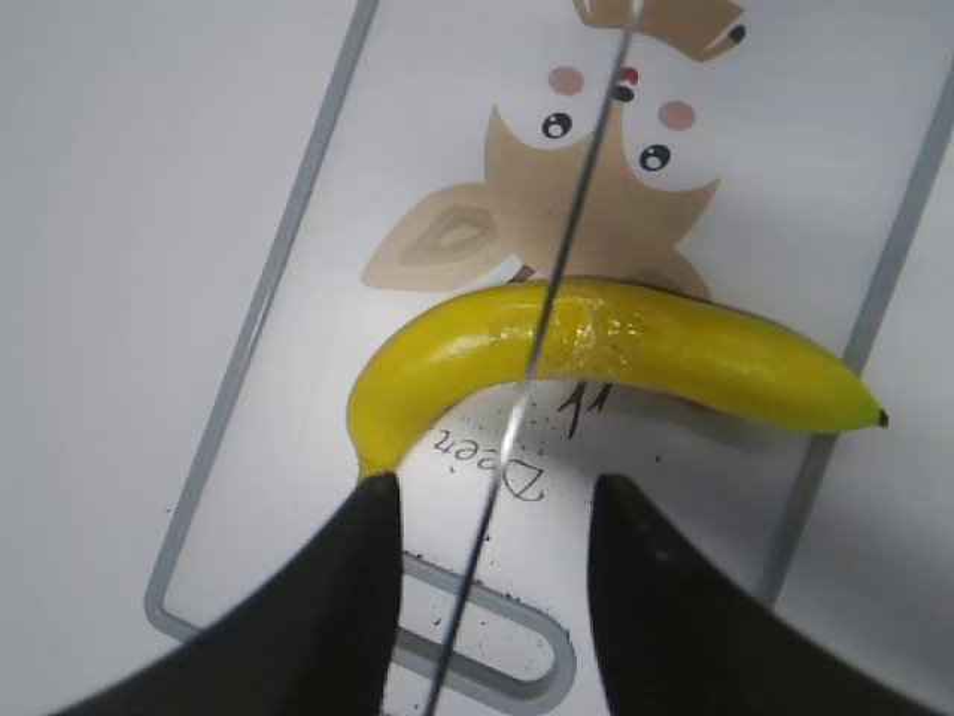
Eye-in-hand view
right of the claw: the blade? yes
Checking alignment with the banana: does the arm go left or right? right
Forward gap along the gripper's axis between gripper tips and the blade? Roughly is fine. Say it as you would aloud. sixteen centimetres
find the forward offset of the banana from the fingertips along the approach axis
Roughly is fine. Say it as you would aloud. thirteen centimetres
